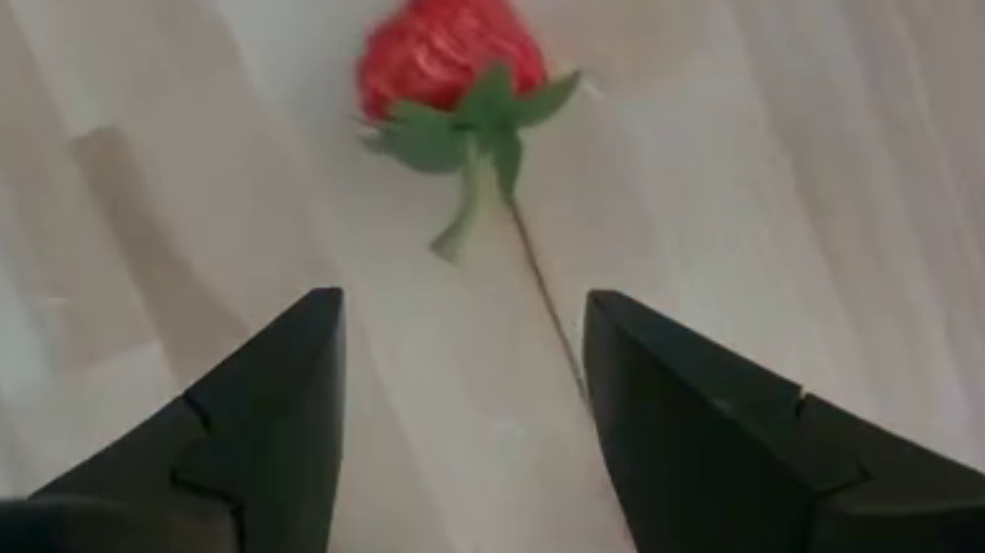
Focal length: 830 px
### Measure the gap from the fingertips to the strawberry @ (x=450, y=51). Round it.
5 centimeters.

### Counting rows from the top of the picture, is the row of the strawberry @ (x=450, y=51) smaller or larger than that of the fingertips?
Smaller.

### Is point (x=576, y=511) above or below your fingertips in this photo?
Below.

